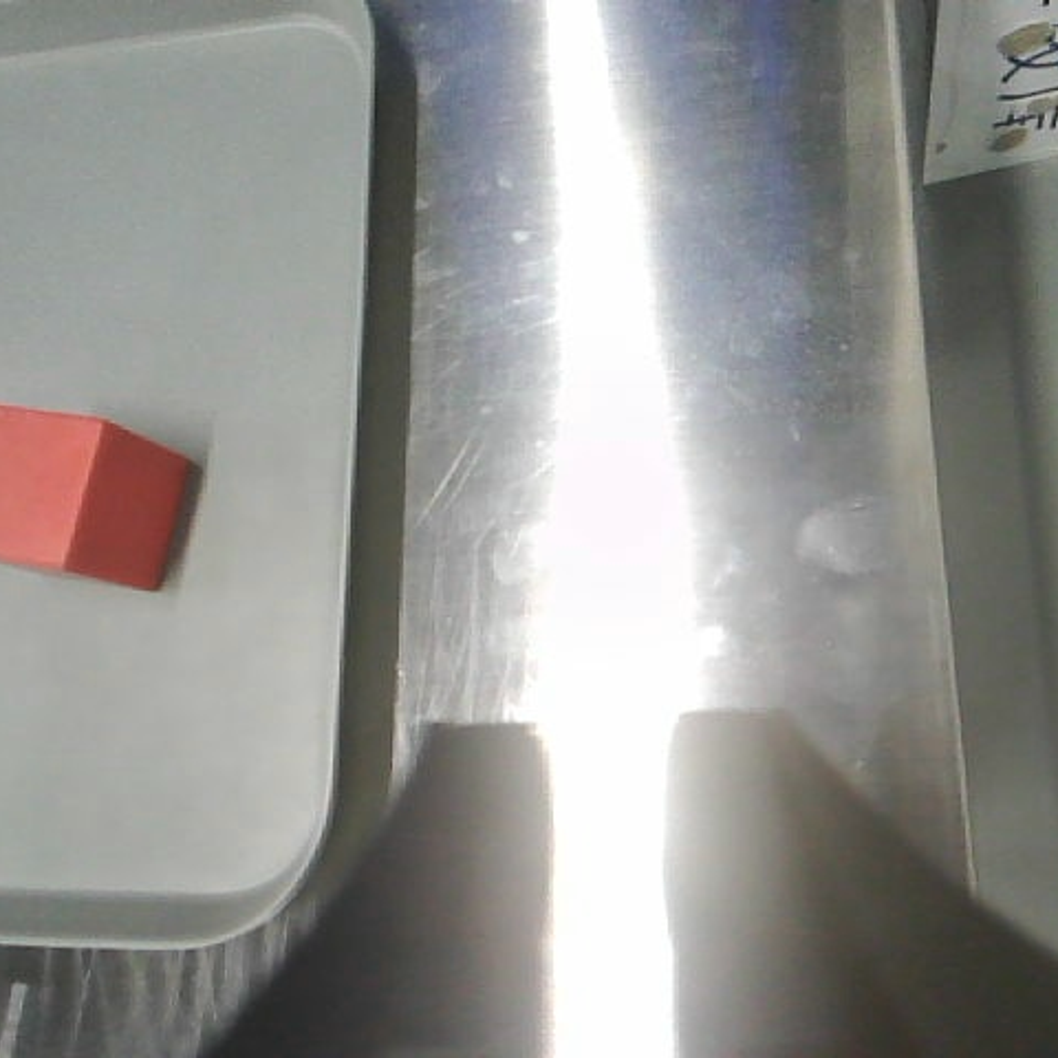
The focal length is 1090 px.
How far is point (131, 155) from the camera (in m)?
0.321
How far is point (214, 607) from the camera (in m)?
0.282
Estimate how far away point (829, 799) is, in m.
0.097
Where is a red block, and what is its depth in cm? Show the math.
Pixel: (54, 490)
Opposite edges: (50, 566), (80, 415)
Size in the image = sqrt((80 - 50)^2 + (566 - 415)^2) = 154 px
Actual size: about 3.5 cm
Depth = focal length * actual size / size in the image = 1090 * 3.5 / 154 = 24.8 cm
